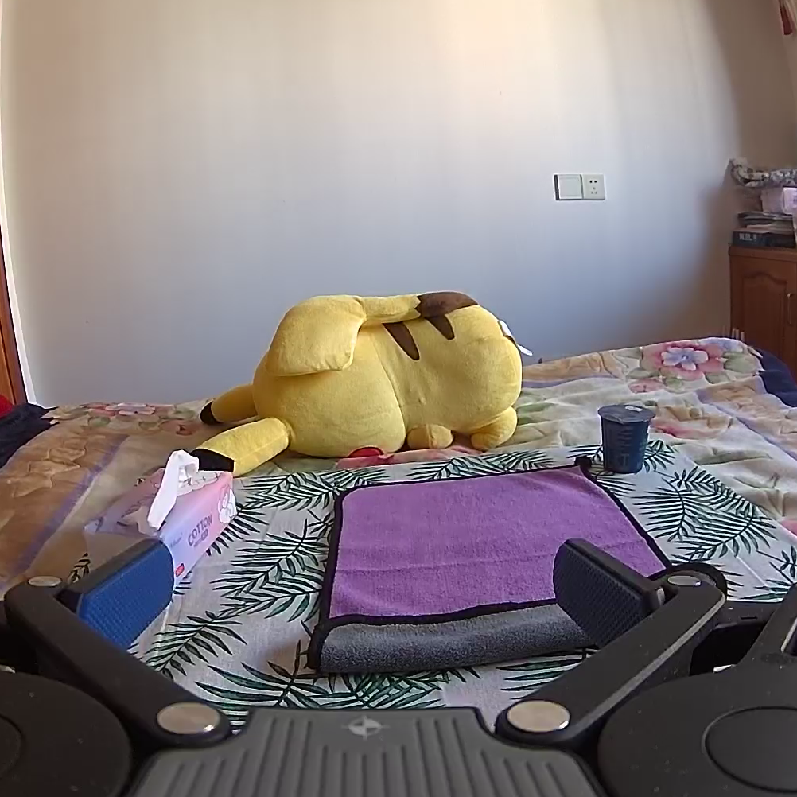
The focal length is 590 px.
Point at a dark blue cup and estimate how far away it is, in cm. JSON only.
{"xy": [624, 425], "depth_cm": 61.7}
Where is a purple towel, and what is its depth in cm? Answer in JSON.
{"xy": [439, 572], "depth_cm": 47.3}
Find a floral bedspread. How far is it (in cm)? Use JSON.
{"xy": [788, 460], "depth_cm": 63.2}
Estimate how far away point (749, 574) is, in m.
0.402
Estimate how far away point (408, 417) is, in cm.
81.9
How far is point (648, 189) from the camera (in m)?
1.708
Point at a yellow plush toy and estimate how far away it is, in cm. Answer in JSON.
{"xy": [351, 375], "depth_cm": 79.0}
